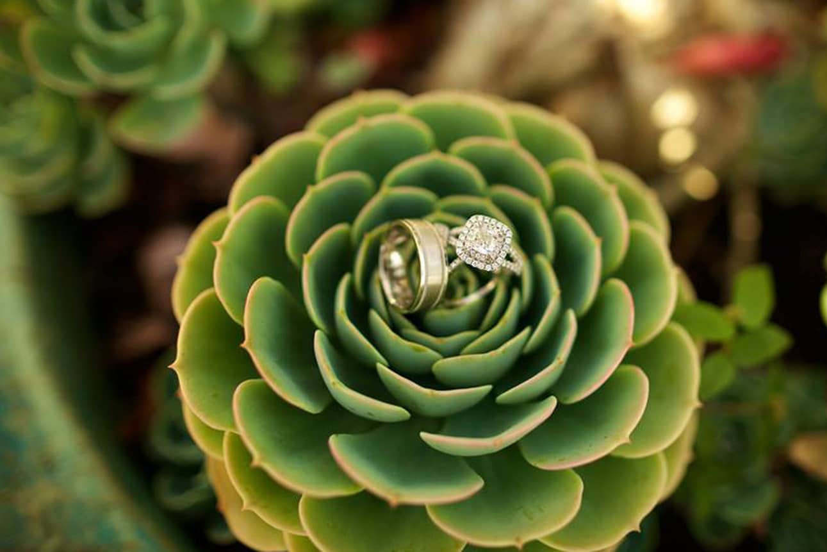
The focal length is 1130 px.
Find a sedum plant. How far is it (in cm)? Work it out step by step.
Pixel: (735, 329)
Endpoints: (700, 397), (769, 268)
Apparent size = √((769 - 700)² + (397 - 268)²) = 146 px
Real size ≈ 3.6 cm
Depth = focal length · real size / apparent size = 1130 · 3.6 / 146 = 27.9 cm
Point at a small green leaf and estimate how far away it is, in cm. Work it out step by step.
Pixel: (403, 467)
Endpoints: (330, 443), (479, 488)
Apparent size = √((479 - 330)² + (488 - 443)²) = 156 px
Real size ≈ 3.3 cm
Depth = focal length · real size / apparent size = 1130 · 3.3 / 156 = 23.9 cm
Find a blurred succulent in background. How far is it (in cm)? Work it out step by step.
Pixel: (180, 462)
Endpoints: (153, 372), (212, 540)
Apparent size = √((212 - 153)² + (540 - 372)²) = 178 px
Real size ≈ 4.6 cm
Depth = focal length · real size / apparent size = 1130 · 4.6 / 178 = 29.2 cm
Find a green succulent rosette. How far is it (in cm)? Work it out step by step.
Pixel: (798, 141)
Endpoints: (784, 74), (811, 199)
Apparent size = √((811 - 784)² + (199 - 74)²) = 128 px
Real size ≈ 3.9 cm
Depth = focal length · real size / apparent size = 1130 · 3.9 / 128 = 34.4 cm
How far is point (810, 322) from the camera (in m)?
0.360
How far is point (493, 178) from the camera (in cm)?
27.1
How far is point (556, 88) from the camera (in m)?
0.373
